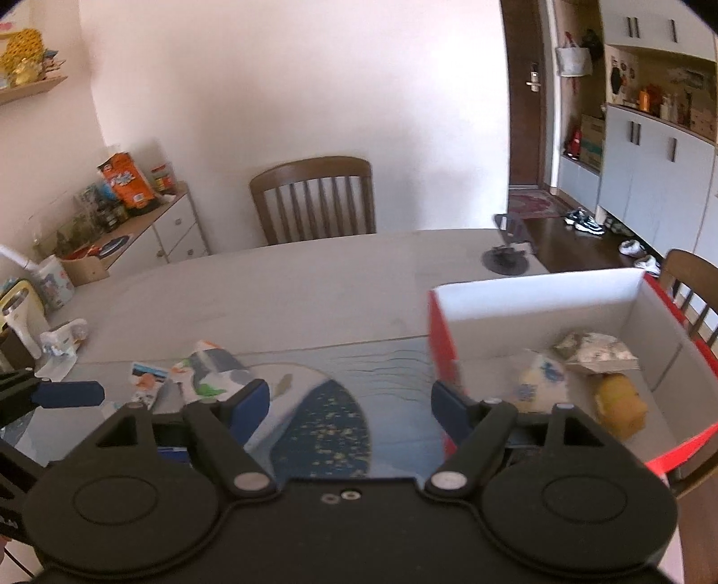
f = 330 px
- depth at point [89, 223] (inches): 32.9
- depth at point [79, 281] (inches): 26.9
- point [399, 333] z-depth (inches): 16.0
- point [243, 409] observed depth (inches): 4.2
- depth of point [240, 233] (inches): 50.2
- depth order point [187, 77] vs point [403, 557] - farther: point [187, 77]
